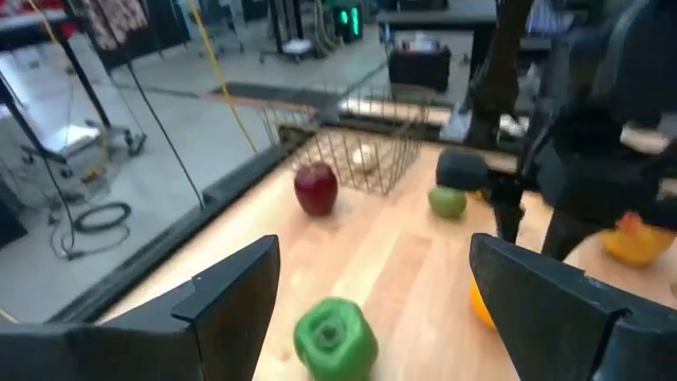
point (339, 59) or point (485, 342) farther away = point (339, 59)
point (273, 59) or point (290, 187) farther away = point (273, 59)
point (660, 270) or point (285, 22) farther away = point (285, 22)
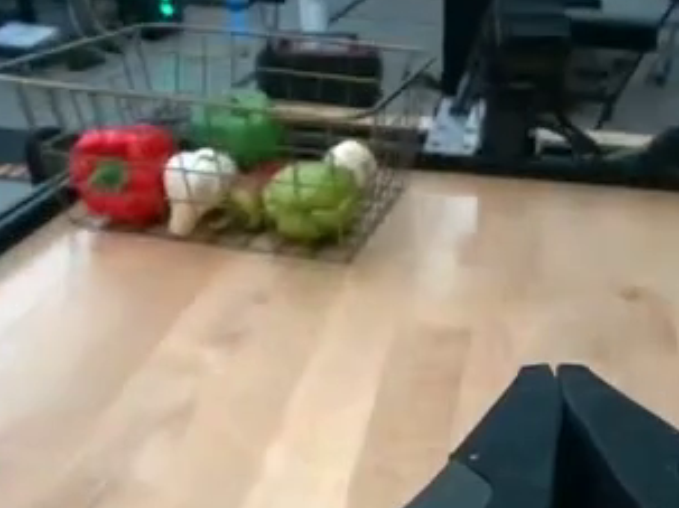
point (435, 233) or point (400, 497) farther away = point (435, 233)
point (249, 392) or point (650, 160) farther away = point (650, 160)
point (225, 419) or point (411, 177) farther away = point (411, 177)
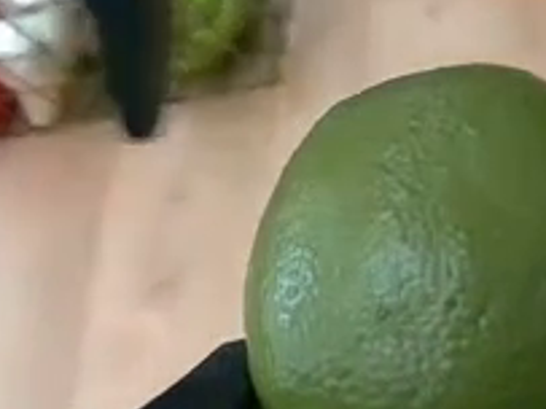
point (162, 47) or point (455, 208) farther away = point (162, 47)
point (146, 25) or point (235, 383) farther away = point (146, 25)
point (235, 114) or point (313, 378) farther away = point (235, 114)
